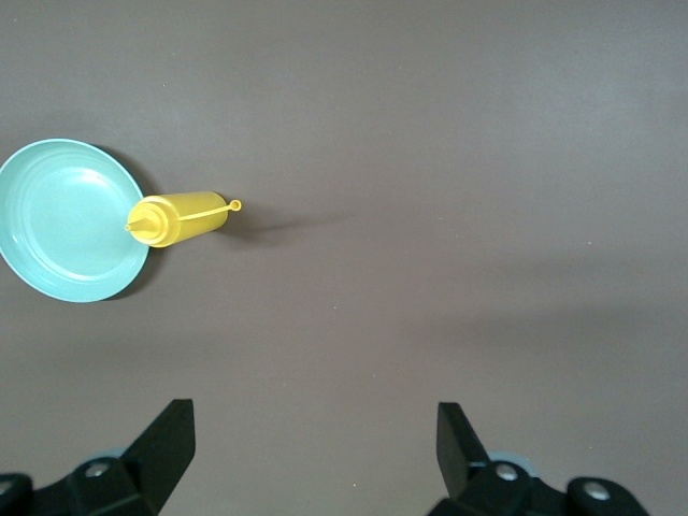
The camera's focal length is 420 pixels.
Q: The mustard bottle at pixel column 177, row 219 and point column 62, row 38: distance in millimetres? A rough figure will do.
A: 300 millimetres.
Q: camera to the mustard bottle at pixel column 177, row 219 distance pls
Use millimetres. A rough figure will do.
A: 384 millimetres.
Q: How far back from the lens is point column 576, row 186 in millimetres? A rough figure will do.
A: 491 millimetres.
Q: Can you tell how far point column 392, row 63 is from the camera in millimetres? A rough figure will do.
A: 472 millimetres.
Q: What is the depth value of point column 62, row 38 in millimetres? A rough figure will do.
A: 482 millimetres.
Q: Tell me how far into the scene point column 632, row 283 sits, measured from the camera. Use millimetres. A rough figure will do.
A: 510 millimetres.
